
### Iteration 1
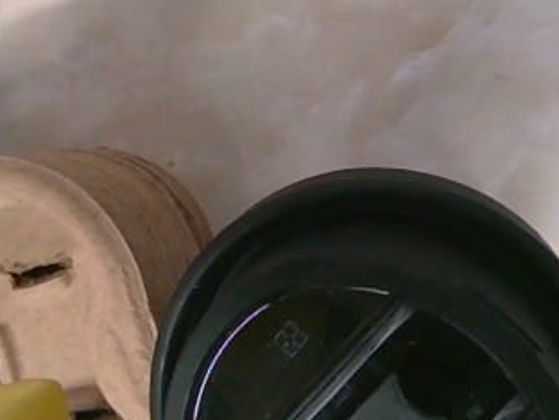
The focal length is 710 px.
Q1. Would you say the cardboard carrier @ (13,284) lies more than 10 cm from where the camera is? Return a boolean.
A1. true

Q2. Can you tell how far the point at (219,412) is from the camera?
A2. The point at (219,412) sits about 12.3 cm away.

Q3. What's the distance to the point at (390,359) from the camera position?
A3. Approximately 11.4 cm.

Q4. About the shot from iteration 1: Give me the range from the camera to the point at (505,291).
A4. Estimated at 11.4 cm.


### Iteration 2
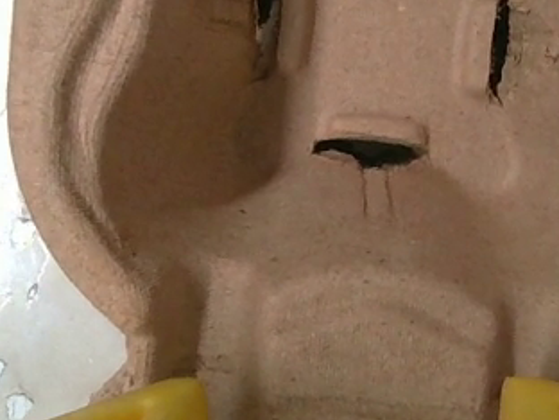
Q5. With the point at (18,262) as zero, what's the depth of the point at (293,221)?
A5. That's about -7.8 cm.

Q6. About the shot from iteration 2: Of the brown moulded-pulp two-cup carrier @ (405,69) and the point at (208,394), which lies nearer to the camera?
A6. The closer one is the point at (208,394).

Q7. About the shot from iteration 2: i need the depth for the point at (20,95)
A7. 9.2 cm.

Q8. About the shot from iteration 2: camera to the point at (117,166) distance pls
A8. Somewhere near 9.7 cm.

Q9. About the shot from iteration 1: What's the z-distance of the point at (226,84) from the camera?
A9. Approximately 24.4 cm.

